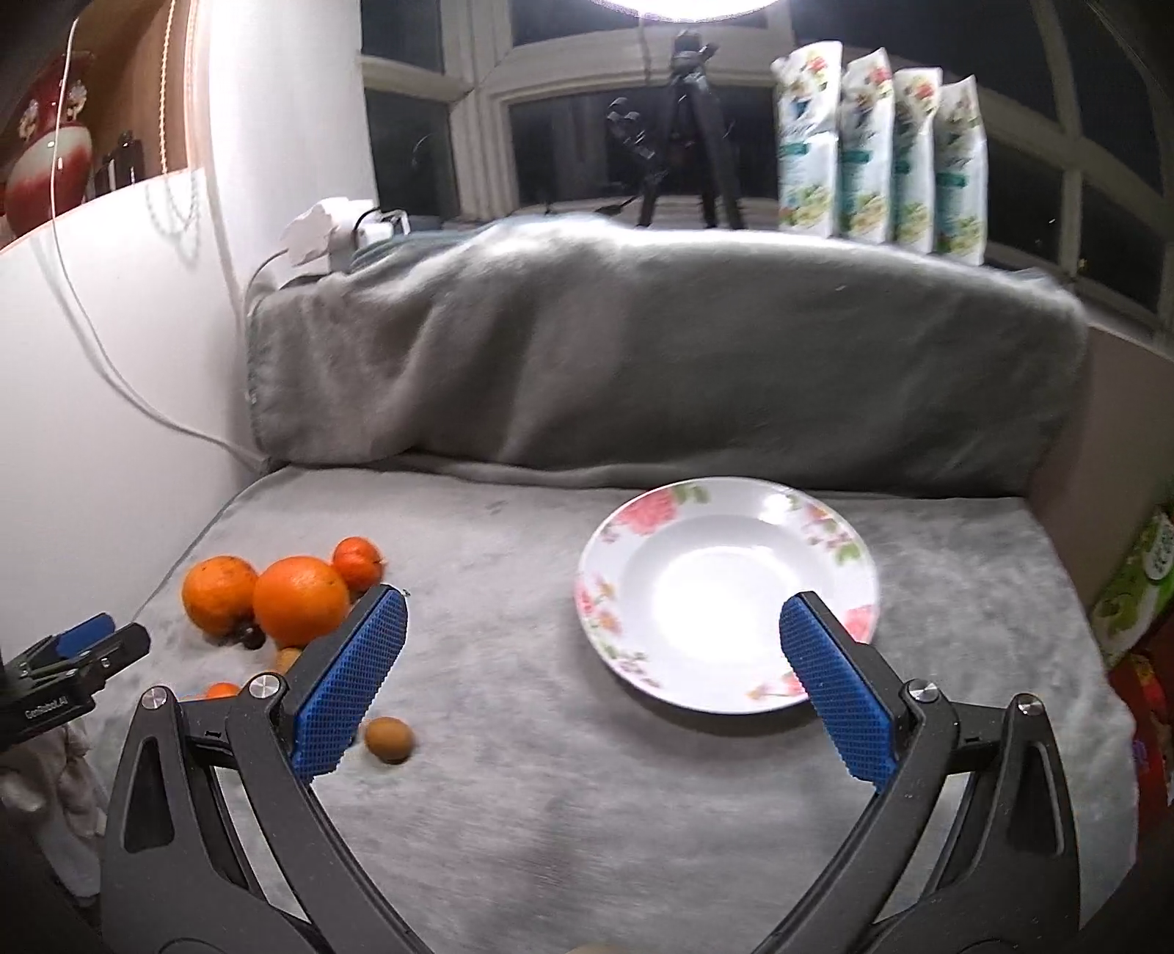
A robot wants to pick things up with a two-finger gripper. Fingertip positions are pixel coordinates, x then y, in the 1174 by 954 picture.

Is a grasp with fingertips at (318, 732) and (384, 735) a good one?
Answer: No

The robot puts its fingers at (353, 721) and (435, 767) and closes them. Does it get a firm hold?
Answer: Yes

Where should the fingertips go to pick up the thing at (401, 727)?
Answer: [[365, 770], [419, 712]]

